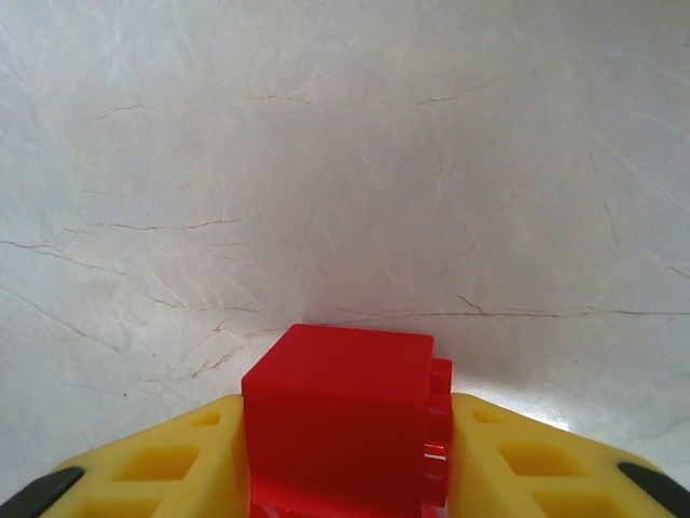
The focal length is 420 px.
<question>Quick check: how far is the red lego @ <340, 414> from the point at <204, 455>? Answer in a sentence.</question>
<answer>The red lego @ <340, 414> and the point at <204, 455> sit about 0.026 m from each other.</answer>
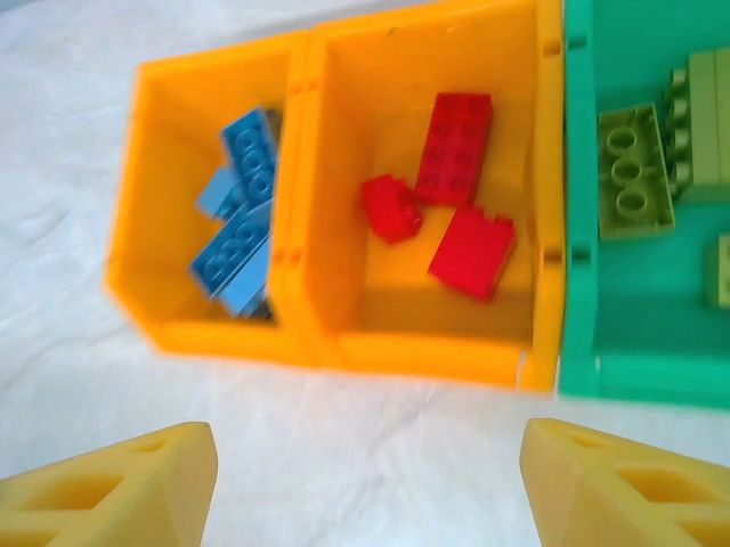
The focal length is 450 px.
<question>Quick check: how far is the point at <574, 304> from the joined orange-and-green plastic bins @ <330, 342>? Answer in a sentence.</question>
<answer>The point at <574, 304> and the joined orange-and-green plastic bins @ <330, 342> sit about 0.118 m from each other.</answer>
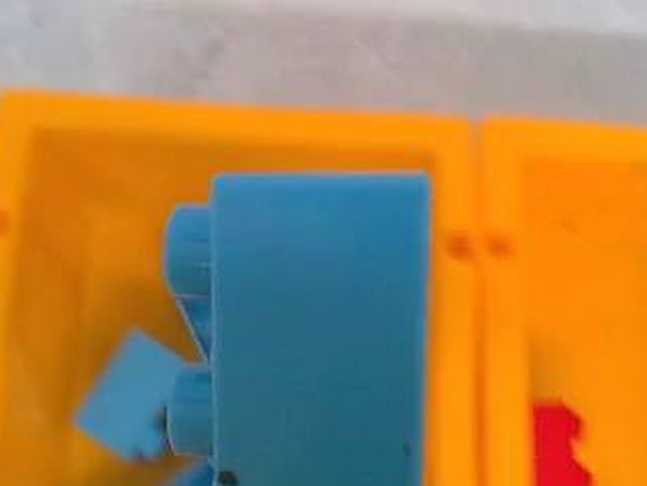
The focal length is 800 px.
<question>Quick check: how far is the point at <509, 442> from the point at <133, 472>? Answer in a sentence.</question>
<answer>The point at <509, 442> and the point at <133, 472> sit about 0.122 m from each other.</answer>
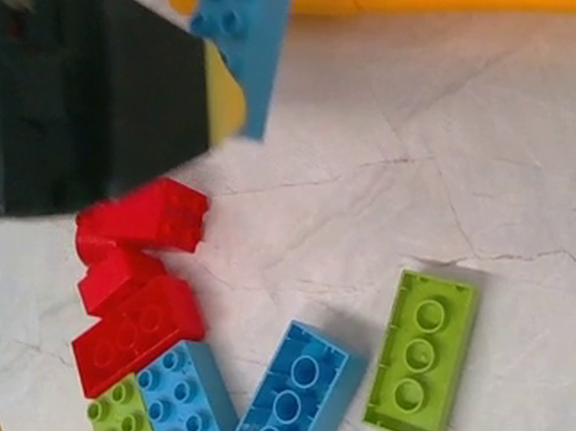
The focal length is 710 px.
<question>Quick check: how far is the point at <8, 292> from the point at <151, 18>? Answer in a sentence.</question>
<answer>The point at <8, 292> and the point at <151, 18> sit about 0.287 m from each other.</answer>
